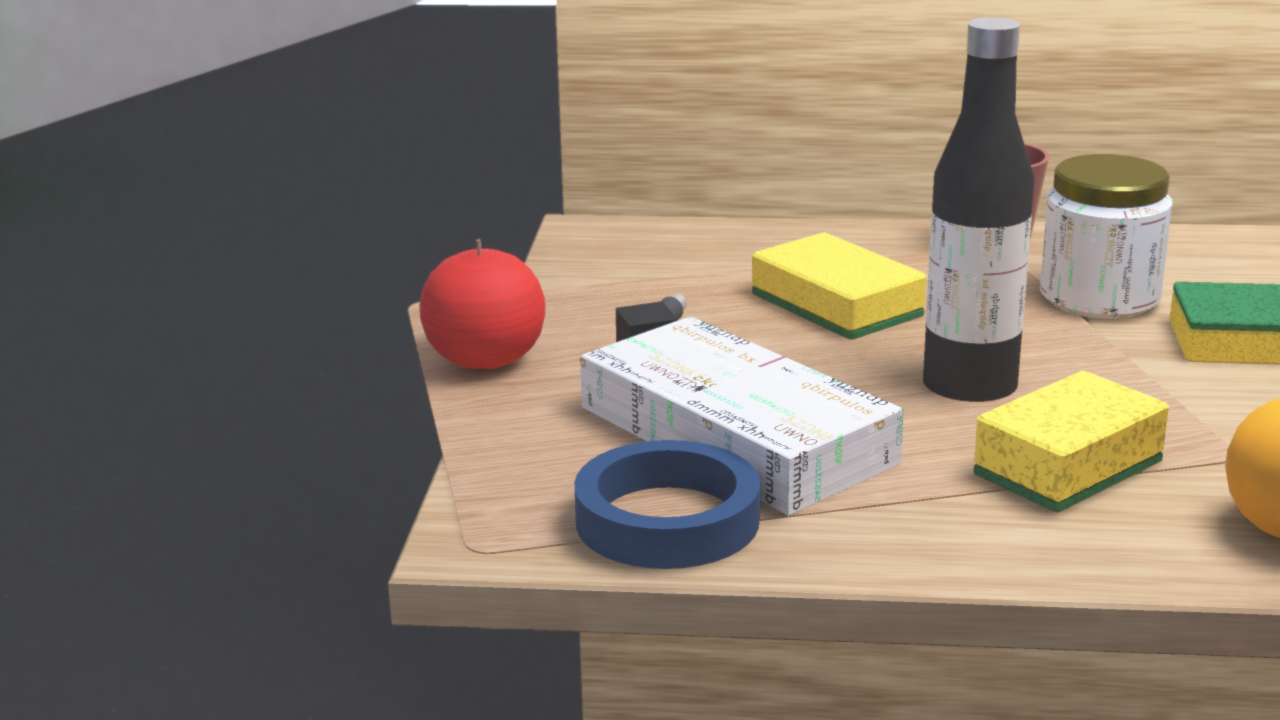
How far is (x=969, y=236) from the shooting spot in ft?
3.424

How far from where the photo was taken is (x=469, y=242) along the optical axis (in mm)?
3615

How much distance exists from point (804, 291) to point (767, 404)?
0.214m

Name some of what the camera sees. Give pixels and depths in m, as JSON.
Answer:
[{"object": "box", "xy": [745, 409], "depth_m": 1.000}]

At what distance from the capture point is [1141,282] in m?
1.188

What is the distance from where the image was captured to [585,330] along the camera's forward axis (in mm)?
1200

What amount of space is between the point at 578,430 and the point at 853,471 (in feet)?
0.578

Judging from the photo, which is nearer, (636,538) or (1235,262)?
(636,538)

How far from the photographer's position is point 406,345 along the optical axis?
3.139 metres

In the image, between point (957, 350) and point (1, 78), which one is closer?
point (957, 350)

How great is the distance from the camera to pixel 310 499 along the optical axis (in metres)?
2.623

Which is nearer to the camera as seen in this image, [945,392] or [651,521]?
[651,521]

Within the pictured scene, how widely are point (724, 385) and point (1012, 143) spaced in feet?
0.730

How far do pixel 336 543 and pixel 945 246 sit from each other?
1.608 meters

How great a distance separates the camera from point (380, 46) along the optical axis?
512.5cm

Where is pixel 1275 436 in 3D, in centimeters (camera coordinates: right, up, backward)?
(32.8, -3.9, -89.9)

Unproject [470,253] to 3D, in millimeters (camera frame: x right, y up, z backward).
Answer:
(-110, 69, -1128)

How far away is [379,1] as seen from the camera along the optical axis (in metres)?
5.469
